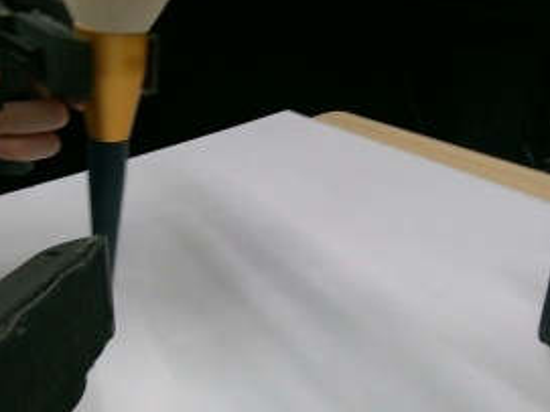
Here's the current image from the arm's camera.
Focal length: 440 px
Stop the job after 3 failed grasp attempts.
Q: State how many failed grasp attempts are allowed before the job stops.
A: 3 failed attempts
Q: What's the camera's distance to pixel 39,220? Round it. Don't use digits.
A: Forty-five centimetres
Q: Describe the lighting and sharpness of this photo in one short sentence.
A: The pale surface is lit with soft shadows against a very dark background, and the image is somewhat blurry.
Q: Please tell me whether pixel 285,321 or the brush @ 110,86 is farther from the camera.
A: Pixel 285,321
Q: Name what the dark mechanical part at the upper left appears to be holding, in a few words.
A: A brush, bristles up
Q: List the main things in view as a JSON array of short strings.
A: ["brush", "white sheet", "light wooden surface", "dark gripper parts", "human fingers"]
